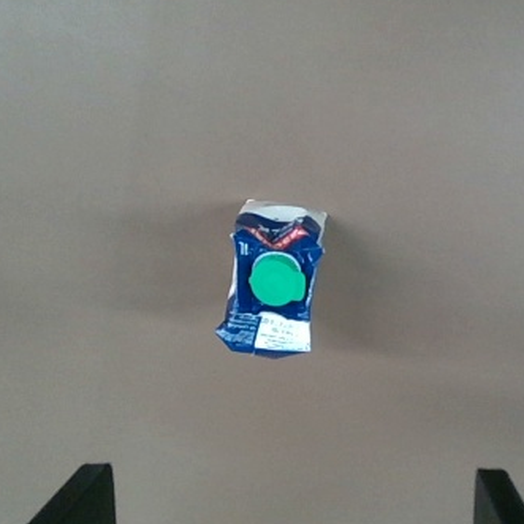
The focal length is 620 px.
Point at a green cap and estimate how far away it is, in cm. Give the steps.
Position in the image: (276, 277)
Edge pixels: (250, 279), (304, 279)
Apparent size = 304 - 250 = 54 px
Actual size ~ 3.4 cm
Distance from the camera = focal length * actual size / apparent size = 620 * 3.4 / 54 = 39.0 cm
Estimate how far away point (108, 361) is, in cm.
58.9
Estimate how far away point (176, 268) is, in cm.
57.3
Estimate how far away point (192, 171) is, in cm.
55.5
